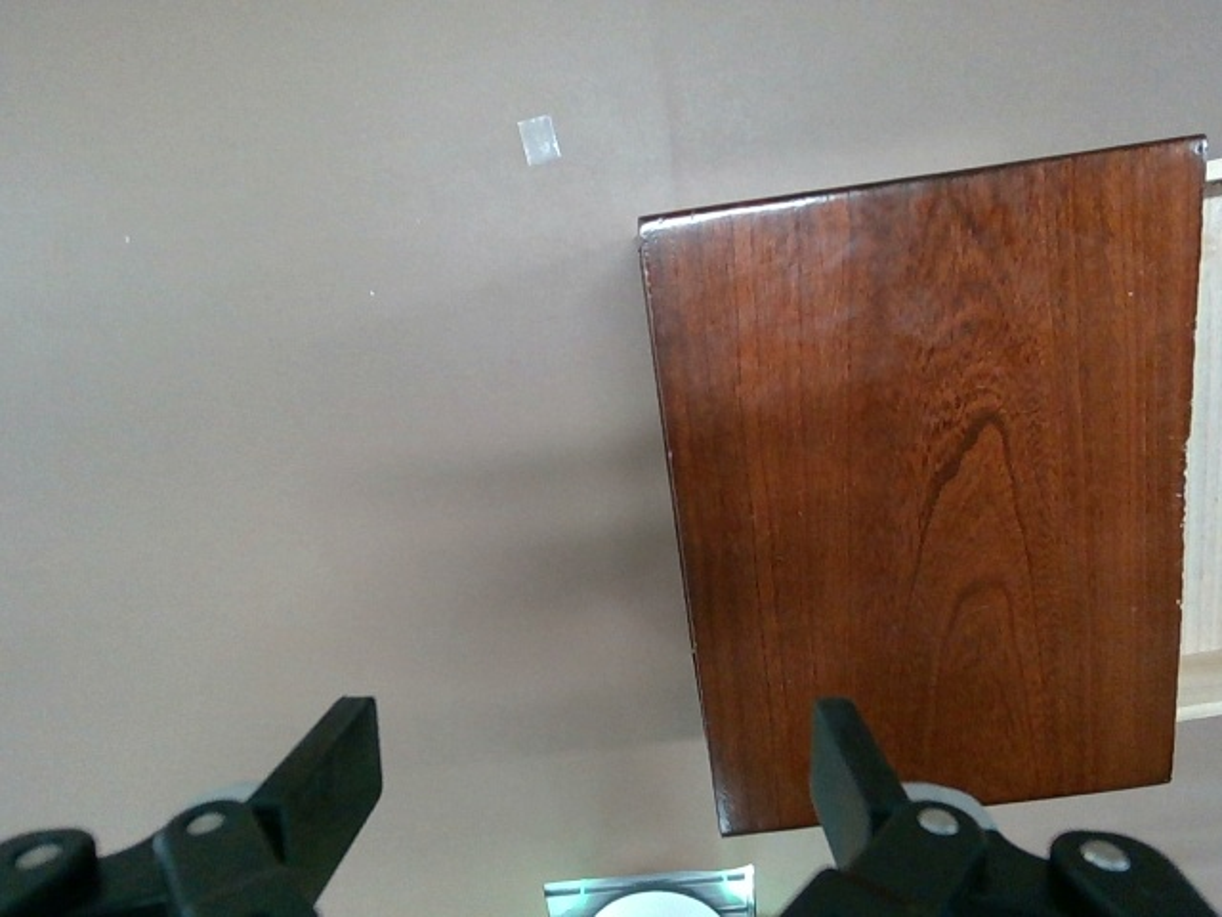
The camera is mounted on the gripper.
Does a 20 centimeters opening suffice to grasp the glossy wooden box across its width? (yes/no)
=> No
